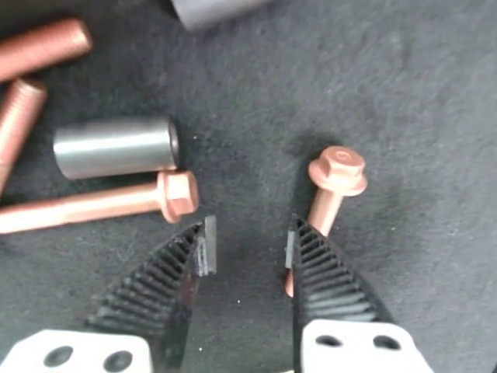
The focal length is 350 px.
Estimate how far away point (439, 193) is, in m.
0.136
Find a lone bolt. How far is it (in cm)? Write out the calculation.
Position in the image: (333, 190)
Edges: (310, 209), (356, 153)
Size in the image = sqrt((356 - 310)^2 + (209 - 153)^2) = 72 px
True size ≈ 2.8 cm
Distance = focal length * true size / size in the image = 350 * 2.8 / 72 = 13.6 cm
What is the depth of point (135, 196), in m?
0.129
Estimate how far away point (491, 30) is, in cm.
10.7
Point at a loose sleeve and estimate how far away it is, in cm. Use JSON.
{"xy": [117, 147], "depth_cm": 11.5}
